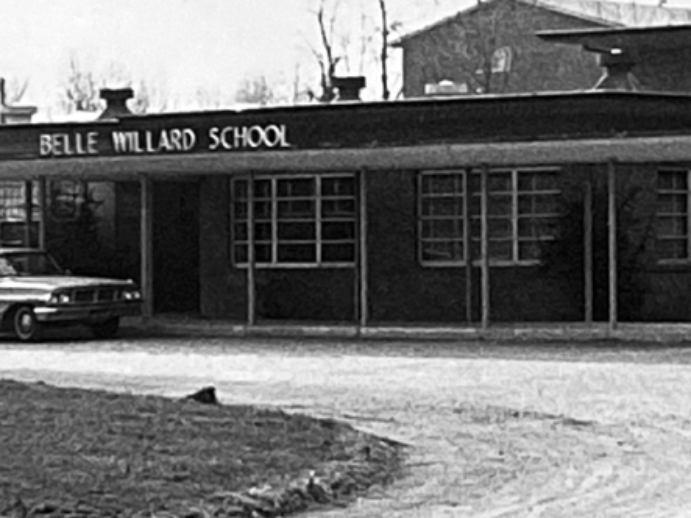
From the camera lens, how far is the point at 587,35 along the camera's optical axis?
37457 millimetres

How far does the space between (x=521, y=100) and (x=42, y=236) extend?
26.9ft

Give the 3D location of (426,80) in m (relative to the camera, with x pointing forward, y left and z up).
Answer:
(71.78, -2.59, 5.71)

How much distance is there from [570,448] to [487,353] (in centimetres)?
1165

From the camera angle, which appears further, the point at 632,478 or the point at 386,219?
the point at 386,219

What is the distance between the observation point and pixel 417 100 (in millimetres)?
33439

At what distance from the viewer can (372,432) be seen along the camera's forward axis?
18.3m

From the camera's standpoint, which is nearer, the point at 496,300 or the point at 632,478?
the point at 632,478

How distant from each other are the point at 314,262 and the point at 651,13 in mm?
41320

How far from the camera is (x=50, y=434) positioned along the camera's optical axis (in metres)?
15.6

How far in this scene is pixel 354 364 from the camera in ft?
88.6

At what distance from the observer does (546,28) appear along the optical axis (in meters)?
73.5

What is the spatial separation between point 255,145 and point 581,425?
45.5 ft

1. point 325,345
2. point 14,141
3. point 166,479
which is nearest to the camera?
point 166,479

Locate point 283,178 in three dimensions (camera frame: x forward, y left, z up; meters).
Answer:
(35.59, 0.99, 1.28)

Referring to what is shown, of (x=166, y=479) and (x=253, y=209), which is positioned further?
(x=253, y=209)

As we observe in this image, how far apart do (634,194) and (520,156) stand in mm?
3411

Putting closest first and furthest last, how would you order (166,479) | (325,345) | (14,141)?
(166,479), (325,345), (14,141)

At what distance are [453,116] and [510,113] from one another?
0.96 m

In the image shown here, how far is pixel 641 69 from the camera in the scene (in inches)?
1553

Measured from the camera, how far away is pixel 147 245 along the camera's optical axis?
111 ft

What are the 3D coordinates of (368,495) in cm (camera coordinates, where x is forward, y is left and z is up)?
(1415, -15, -149)

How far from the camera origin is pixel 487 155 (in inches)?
1196
